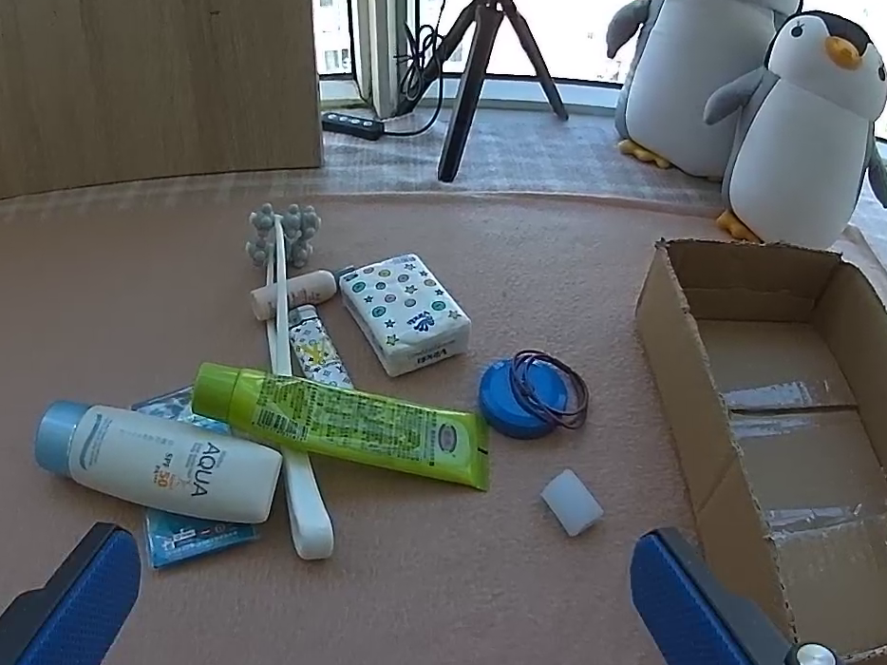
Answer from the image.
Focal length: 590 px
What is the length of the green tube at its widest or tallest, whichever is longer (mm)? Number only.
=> 154
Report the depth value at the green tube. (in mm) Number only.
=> 289
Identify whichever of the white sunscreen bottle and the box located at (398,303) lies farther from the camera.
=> box
